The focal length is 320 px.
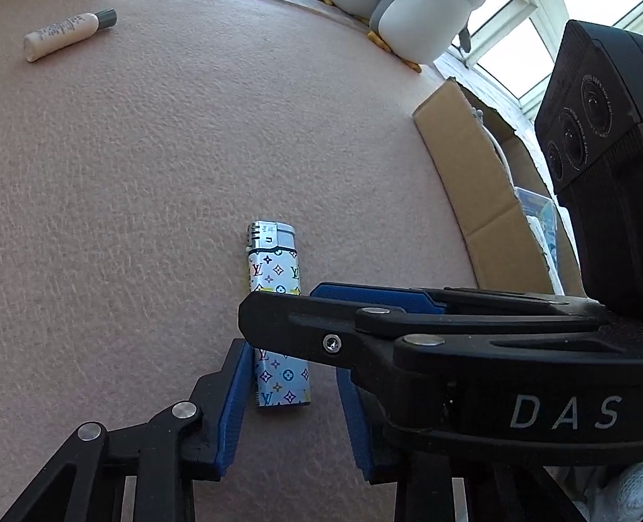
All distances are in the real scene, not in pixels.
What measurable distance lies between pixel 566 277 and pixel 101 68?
471 millimetres

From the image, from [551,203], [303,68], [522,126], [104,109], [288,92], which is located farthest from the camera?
[522,126]

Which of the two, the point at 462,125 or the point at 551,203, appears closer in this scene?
the point at 462,125

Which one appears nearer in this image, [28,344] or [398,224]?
[28,344]

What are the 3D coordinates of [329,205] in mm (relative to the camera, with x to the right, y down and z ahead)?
(5, -32, 185)

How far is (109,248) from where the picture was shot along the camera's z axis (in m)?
0.109

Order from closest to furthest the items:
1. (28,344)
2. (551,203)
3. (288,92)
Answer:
(28,344) < (288,92) < (551,203)

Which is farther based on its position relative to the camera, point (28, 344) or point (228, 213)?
point (228, 213)

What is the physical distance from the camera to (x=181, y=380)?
106 mm

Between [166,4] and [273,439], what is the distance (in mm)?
332

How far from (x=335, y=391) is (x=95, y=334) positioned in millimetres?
104

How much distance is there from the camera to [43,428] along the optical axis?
0.069m

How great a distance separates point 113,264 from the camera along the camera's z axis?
10.8cm

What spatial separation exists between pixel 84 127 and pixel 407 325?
16.7 cm

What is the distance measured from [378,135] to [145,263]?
0.211m

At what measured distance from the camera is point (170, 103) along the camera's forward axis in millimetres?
154

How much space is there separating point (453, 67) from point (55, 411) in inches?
35.14

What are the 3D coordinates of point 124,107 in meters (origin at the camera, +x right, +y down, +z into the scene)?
(-0.104, -0.084, 0.136)

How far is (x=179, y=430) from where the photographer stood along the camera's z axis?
0.213 feet

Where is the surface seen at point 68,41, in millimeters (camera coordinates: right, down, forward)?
(-157, -143, 121)

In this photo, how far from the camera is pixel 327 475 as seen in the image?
11.9 centimetres

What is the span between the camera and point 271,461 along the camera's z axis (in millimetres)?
110

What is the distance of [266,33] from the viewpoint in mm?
243
